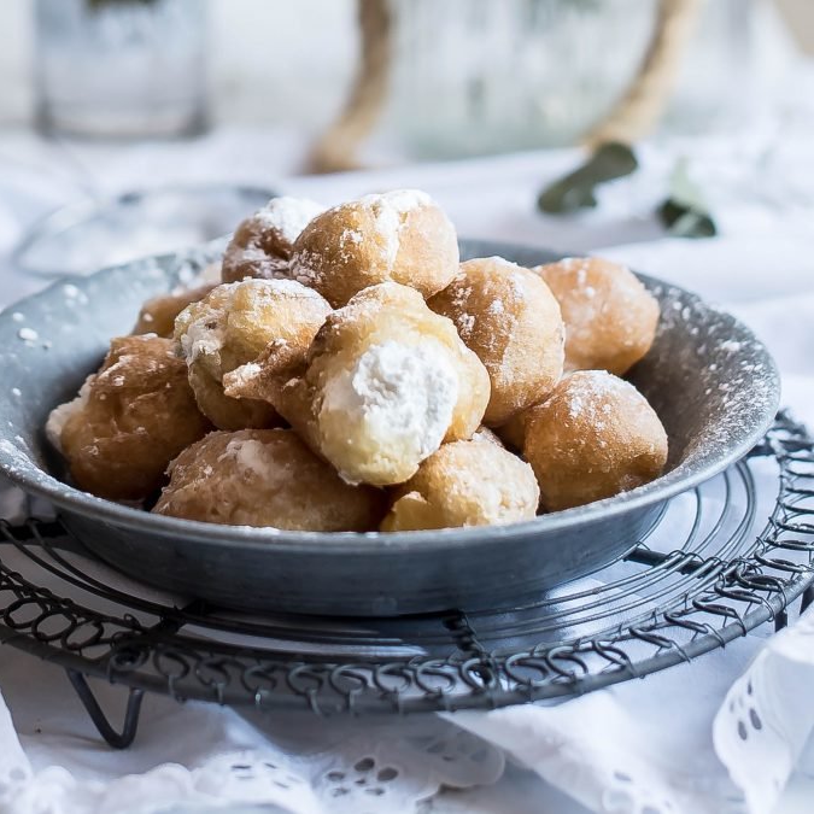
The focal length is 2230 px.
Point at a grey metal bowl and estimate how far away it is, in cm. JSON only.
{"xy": [346, 567], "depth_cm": 54.1}
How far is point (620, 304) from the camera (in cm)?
64.5
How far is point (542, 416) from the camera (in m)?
0.602
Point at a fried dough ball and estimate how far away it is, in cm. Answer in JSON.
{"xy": [263, 485], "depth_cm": 55.9}
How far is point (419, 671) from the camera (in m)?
0.540
